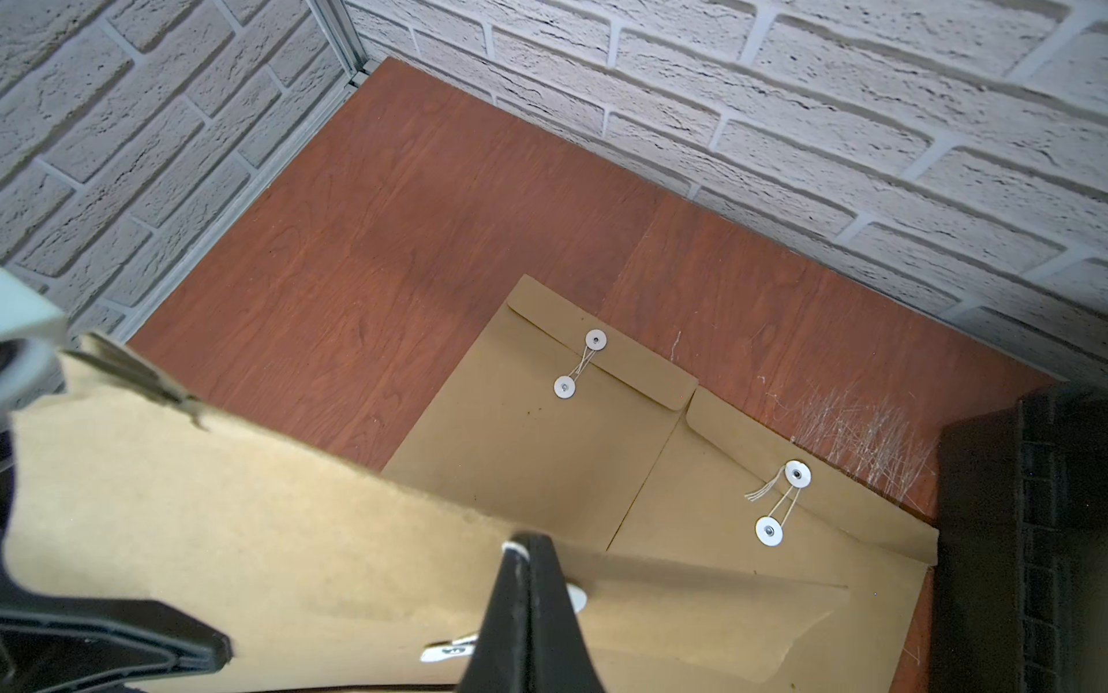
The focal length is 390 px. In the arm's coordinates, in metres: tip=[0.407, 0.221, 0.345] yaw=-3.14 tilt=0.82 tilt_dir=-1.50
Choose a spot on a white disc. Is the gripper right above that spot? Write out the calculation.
White disc: pixel (798, 474)
Spot straight below the gripper: (557, 509)
Offset right in the image ~ 0.243 m
Offset up in the image ~ 0.034 m
Image right, in the arm's axes = (cos(yaw), sin(yaw)) = (cos(-3.14), sin(-3.14)) = (-1.000, -0.002)
Image up, in the arm's axes = (-sin(yaw), cos(yaw)) = (0.002, -1.000)
Move = offset right * image right + offset up * image up = 0.243 * (-1.000, -0.002) + 0.034 * (0.002, -1.000) = (-0.243, -0.034) m
Target = tip + move = (0.407, 0.221) + (-0.243, -0.034) = (0.164, 0.187) m
Distance to move = sqrt((-0.243)**2 + (-0.034)**2) = 0.245 m
Lined up (within 0.02 m)? 0.245 >= 0.02, so no
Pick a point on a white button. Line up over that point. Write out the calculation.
White button: pixel (563, 386)
Spot straight below the gripper: (557, 509)
Offset right in the image ~ 0.007 m
Offset up in the image ~ 0.121 m
Image right, in the arm's axes = (cos(yaw), sin(yaw)) = (cos(-3.14), sin(-3.14)) = (-1.000, -0.002)
Image up, in the arm's axes = (-sin(yaw), cos(yaw)) = (0.002, -1.000)
Move = offset right * image right + offset up * image up = 0.007 * (-1.000, -0.002) + 0.121 * (0.002, -1.000) = (-0.007, -0.121) m
Target = tip + move = (0.407, 0.221) + (-0.007, -0.121) = (0.400, 0.100) m
Distance to move = sqrt((-0.007)**2 + (-0.121)**2) = 0.121 m
Already lined up (within 0.02 m)? 0.121 >= 0.02, so no
